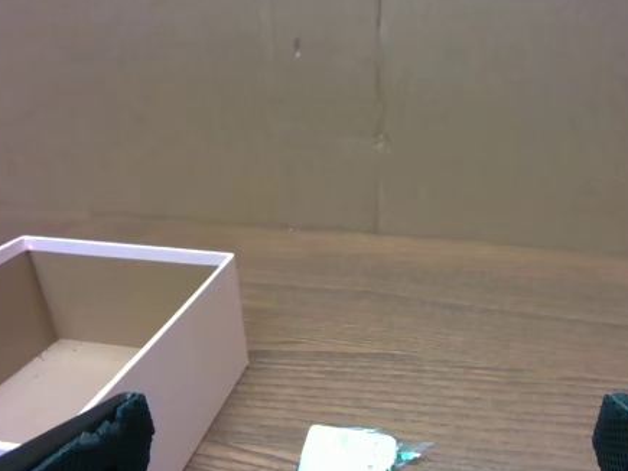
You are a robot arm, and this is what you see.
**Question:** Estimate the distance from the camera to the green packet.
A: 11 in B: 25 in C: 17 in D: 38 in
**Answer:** A

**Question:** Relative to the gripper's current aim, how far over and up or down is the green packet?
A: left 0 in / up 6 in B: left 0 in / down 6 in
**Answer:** B

